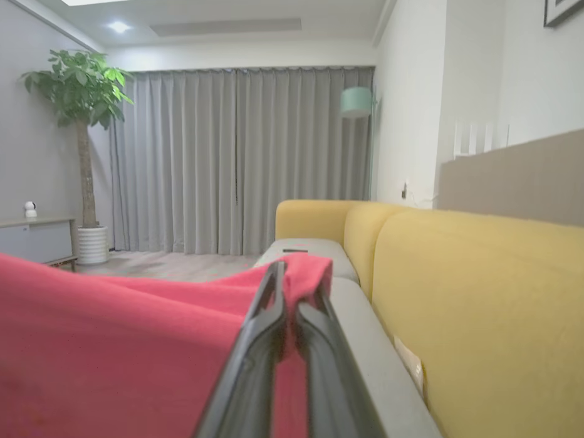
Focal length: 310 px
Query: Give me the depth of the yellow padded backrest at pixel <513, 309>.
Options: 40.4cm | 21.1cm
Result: 40.4cm
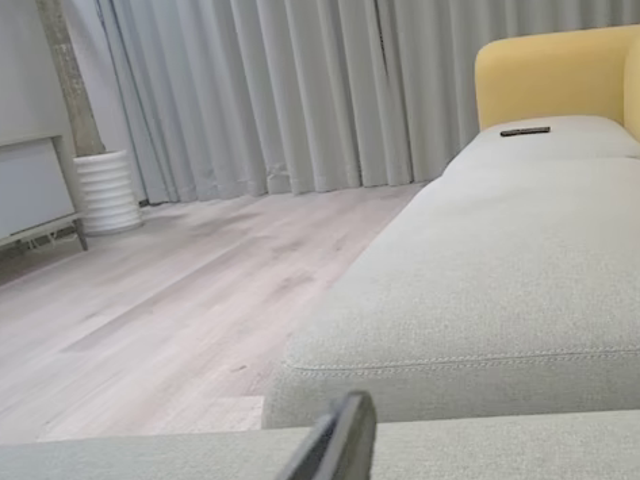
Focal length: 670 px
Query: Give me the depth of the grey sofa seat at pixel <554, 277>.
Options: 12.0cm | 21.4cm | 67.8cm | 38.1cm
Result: 67.8cm
